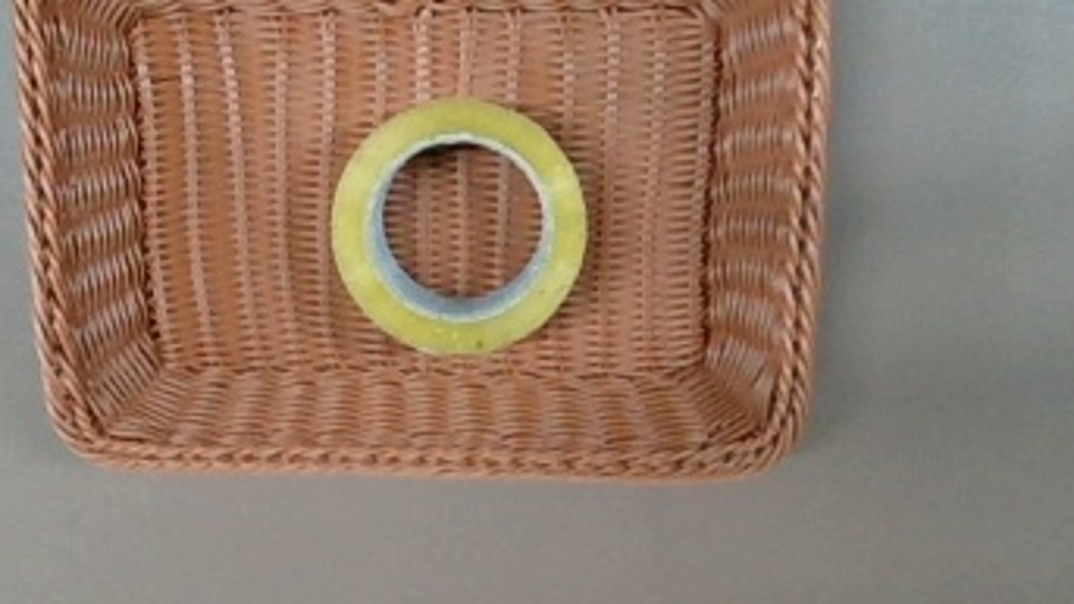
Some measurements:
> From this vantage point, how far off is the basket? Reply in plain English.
0.572 m.
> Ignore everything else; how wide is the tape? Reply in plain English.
About 0.111 m, judging by the image.
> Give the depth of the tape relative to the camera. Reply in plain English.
Its depth is about 0.548 m.
